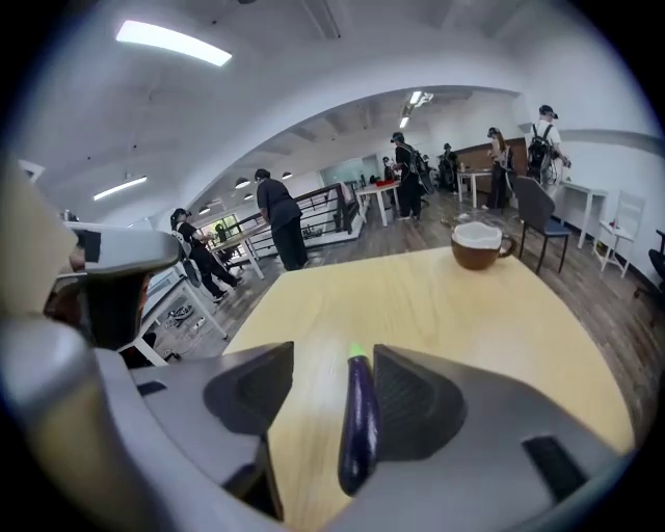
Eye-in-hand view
Q: ok so the spot at column 464, row 251 and the spot at column 455, row 337, which one is further away from the camera in this shot
Tell me briefly.
A: The spot at column 464, row 251 is farther.
Q: What's the camera depth reading for the spot at column 240, row 286? Tell me briefly.
A: The camera is 260.0 centimeters from the spot at column 240, row 286.
Q: I want to know how far the spot at column 303, row 363 is from the camera. Tell me briefly.
A: Looks like 19.9 centimeters.
Q: Length of the straight line joining the spot at column 455, row 337 and the spot at column 445, row 324? Tell me briefly.
A: 2.4 centimeters or so.
Q: Guess how far the spot at column 209, row 182 is from the lens. Tell me briefly.
A: About 279.7 centimeters from the camera.
